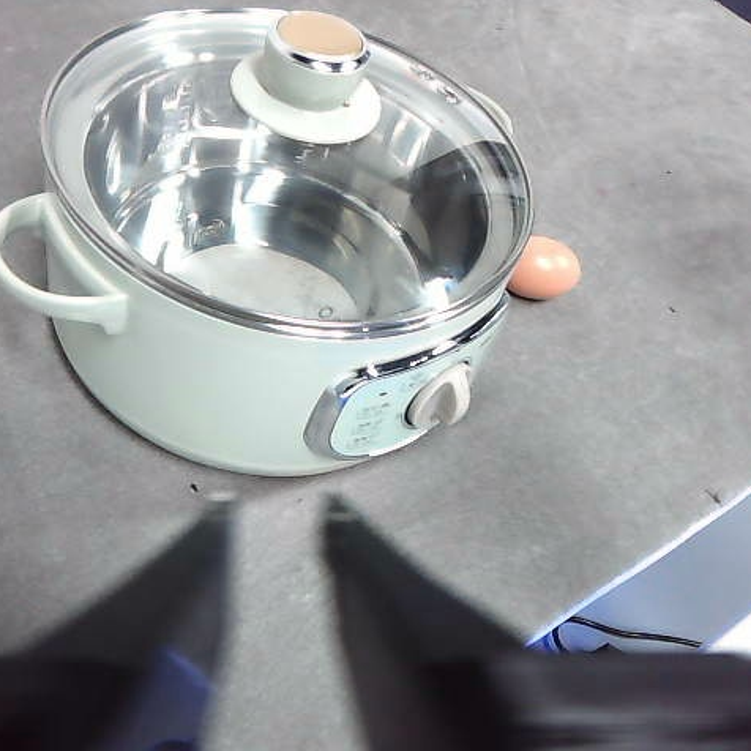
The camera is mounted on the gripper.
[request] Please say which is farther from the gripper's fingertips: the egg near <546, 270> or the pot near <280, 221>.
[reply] egg
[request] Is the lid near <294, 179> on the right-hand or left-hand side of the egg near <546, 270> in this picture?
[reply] left
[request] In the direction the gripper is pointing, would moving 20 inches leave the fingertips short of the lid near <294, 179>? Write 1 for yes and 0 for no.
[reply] 0
